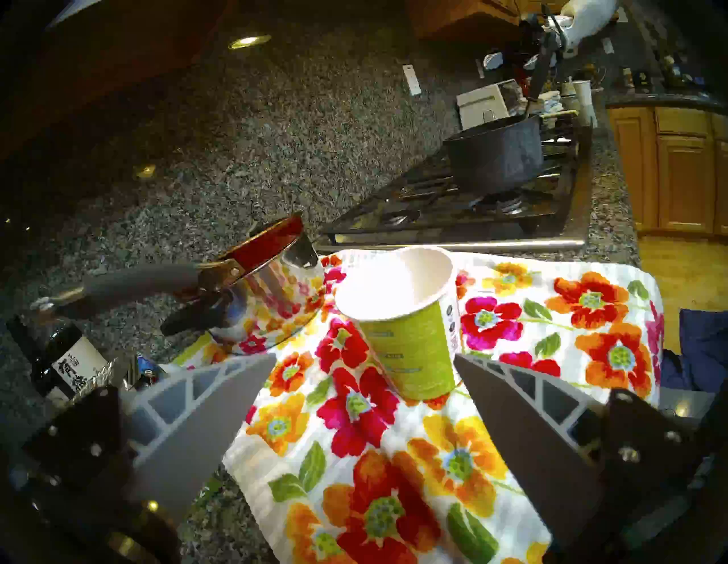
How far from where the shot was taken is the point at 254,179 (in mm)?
576

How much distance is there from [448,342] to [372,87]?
90.2 cm

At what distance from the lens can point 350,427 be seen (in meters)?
0.208

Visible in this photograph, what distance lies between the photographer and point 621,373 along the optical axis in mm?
154

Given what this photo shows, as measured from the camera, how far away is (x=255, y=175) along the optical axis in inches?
22.77

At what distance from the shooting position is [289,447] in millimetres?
211

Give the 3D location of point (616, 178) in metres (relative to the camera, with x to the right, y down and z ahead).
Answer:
(0.419, -0.175, 0.382)

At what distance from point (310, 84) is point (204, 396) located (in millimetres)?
794

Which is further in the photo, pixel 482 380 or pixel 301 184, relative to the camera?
pixel 301 184

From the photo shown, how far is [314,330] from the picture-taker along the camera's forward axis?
344mm

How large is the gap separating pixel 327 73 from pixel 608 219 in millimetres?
740

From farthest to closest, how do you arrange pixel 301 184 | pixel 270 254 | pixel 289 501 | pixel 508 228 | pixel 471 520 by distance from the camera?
pixel 301 184
pixel 508 228
pixel 270 254
pixel 289 501
pixel 471 520

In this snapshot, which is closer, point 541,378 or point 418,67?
point 541,378

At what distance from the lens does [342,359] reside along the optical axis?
0.901ft

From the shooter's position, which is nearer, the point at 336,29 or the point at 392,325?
the point at 392,325

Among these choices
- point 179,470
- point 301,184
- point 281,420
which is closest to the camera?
point 179,470

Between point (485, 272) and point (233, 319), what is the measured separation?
29.5cm

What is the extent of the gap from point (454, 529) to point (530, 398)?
11.3cm

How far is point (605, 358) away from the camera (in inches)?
6.62

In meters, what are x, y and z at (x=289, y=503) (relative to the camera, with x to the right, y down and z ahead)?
(-0.045, 0.135, 0.152)

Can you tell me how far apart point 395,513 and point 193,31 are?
2.115 feet

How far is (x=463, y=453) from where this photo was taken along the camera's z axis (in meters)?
0.160

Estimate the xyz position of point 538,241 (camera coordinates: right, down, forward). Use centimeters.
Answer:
(20.9, -4.9, 31.2)
